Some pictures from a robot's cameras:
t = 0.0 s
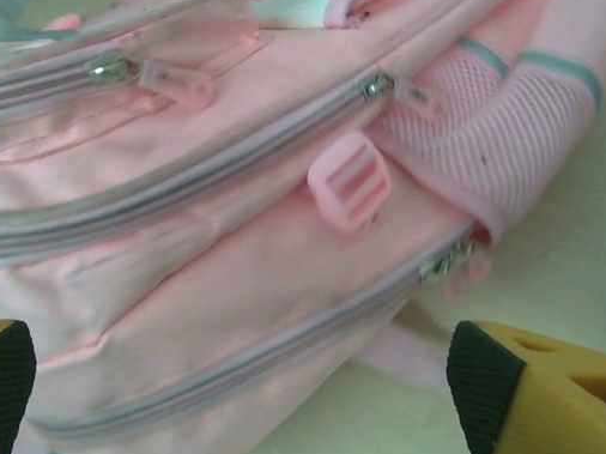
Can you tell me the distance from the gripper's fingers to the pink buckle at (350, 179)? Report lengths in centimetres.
9.6
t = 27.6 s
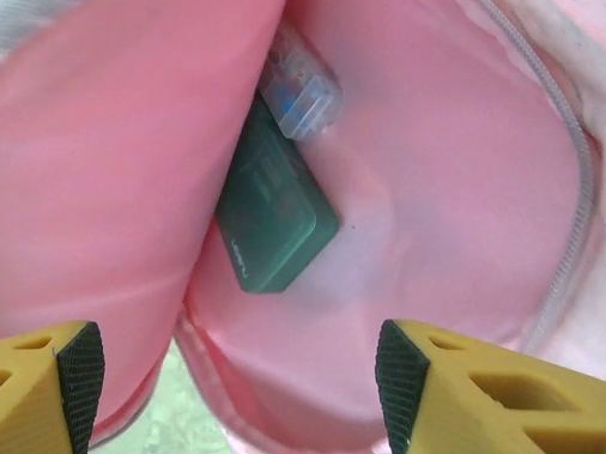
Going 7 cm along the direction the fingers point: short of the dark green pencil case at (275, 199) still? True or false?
true
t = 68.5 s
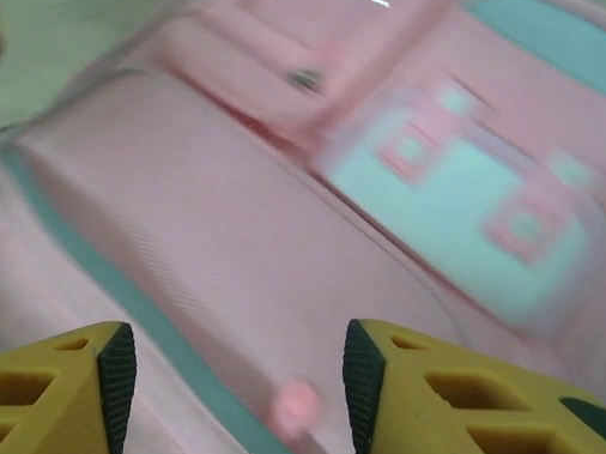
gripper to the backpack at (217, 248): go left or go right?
left
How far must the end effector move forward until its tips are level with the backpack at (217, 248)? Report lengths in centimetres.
11.3
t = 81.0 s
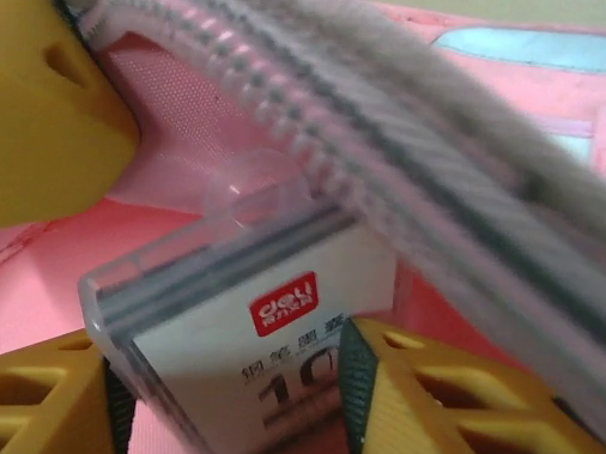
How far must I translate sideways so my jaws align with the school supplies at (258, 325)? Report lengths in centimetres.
0.2 to the right
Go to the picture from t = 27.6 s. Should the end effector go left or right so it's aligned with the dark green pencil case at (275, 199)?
right
